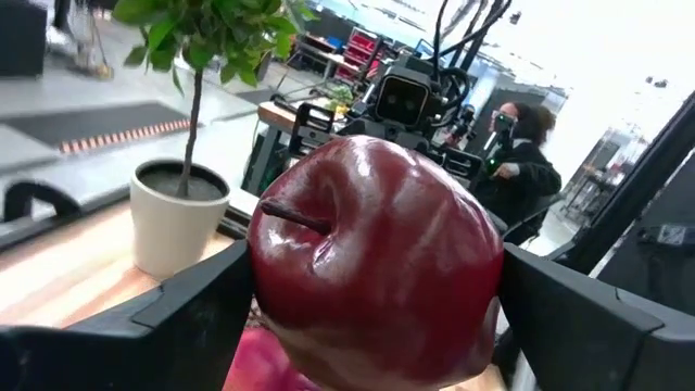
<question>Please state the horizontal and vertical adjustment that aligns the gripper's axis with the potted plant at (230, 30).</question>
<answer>Left by 13.1 cm, then up by 9.4 cm</answer>
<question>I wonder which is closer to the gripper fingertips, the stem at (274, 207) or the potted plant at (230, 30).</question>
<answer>The stem</answer>
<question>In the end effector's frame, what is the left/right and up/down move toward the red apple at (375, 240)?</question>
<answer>Left by 0.4 cm, then up by 1.8 cm</answer>
